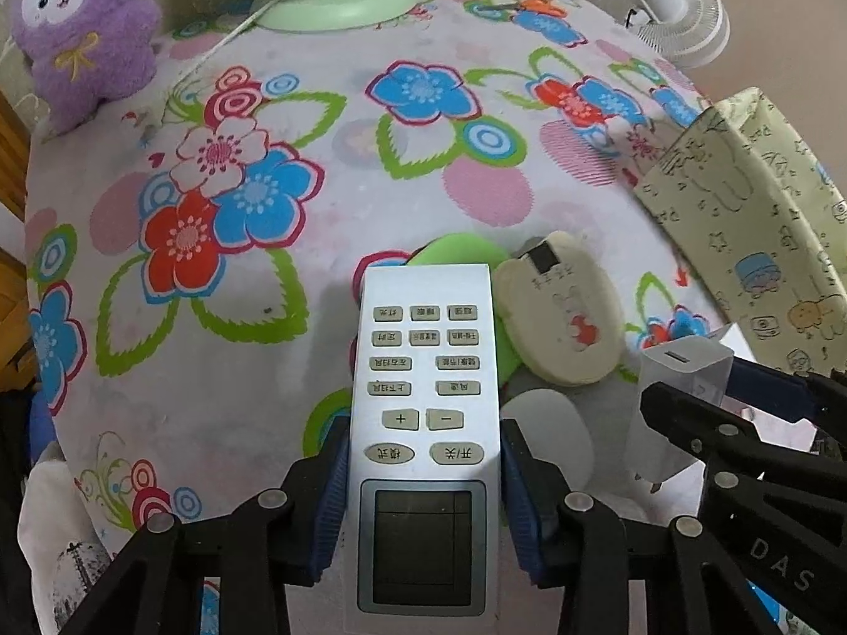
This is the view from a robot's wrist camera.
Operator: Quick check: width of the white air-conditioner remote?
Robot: 4.3 centimetres
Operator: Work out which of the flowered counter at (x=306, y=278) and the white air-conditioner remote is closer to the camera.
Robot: The white air-conditioner remote
